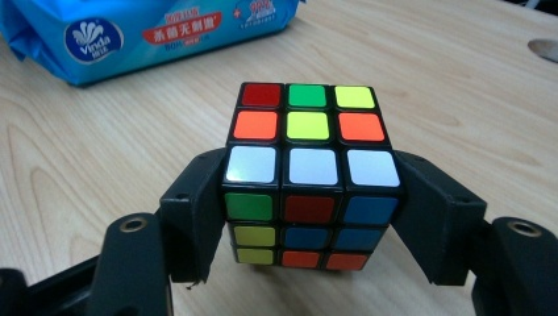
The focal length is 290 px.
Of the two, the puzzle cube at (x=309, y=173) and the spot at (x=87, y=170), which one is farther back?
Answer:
the spot at (x=87, y=170)
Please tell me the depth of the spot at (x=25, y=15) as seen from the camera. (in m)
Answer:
The spot at (x=25, y=15) sits about 0.170 meters away.
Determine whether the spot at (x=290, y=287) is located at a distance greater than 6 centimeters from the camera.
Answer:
Yes
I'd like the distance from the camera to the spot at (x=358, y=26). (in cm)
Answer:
It's roughly 28.8 centimeters from the lens.
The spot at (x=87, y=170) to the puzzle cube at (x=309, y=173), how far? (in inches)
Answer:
Around 5.8 inches.
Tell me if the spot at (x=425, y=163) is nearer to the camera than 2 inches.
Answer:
No
